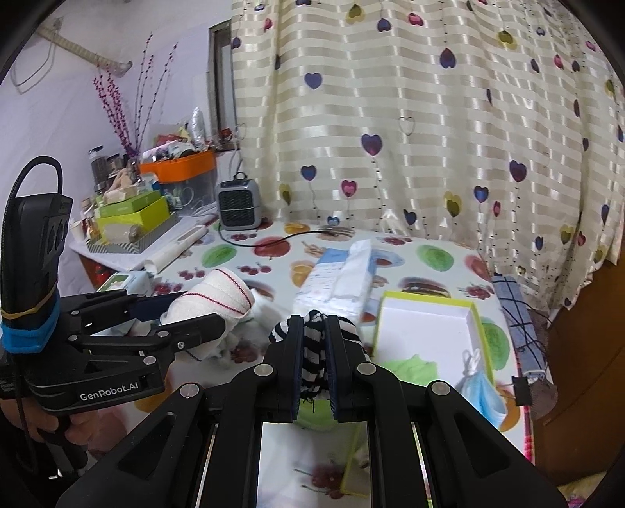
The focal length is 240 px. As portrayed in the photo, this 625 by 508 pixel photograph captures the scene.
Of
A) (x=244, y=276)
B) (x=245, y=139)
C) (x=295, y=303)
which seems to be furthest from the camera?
(x=245, y=139)

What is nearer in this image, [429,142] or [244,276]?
[244,276]

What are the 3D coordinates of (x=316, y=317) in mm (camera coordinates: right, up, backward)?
(3, -31, -133)

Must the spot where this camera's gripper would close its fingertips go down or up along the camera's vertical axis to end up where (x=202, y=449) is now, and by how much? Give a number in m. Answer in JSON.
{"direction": "down", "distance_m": 0.023}

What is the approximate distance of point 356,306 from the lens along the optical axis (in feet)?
0.912

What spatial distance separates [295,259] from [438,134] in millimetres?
496

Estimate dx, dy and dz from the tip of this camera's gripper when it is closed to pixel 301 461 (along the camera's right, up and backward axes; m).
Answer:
(-0.010, -0.160, -0.047)

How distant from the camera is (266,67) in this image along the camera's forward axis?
0.486m

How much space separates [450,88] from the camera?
0.417 m

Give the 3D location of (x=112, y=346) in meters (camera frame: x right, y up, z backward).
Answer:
(-0.105, -0.044, -0.089)

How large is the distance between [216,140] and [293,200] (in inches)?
15.62

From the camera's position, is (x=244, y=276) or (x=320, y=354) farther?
(x=244, y=276)

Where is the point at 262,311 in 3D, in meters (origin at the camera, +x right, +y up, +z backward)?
(-0.067, -0.068, -0.323)

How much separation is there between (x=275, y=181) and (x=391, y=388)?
0.721 m

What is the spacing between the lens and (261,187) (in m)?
0.700

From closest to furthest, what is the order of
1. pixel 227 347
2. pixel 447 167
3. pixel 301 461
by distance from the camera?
pixel 301 461 → pixel 227 347 → pixel 447 167

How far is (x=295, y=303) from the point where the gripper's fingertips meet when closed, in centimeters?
17.5

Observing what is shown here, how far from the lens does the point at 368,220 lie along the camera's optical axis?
0.705 metres

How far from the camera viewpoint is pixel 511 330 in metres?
0.470

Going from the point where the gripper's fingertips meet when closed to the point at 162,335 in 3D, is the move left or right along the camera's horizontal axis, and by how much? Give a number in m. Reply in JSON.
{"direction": "left", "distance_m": 0.084}

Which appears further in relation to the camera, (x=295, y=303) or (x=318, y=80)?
(x=318, y=80)

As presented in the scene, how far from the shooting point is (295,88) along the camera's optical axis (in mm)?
532

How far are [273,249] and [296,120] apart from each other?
14.71 inches

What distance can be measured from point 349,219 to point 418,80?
0.456 meters

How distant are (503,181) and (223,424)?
78.3 centimetres

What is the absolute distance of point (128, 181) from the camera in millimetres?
759

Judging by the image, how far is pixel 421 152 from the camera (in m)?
0.546
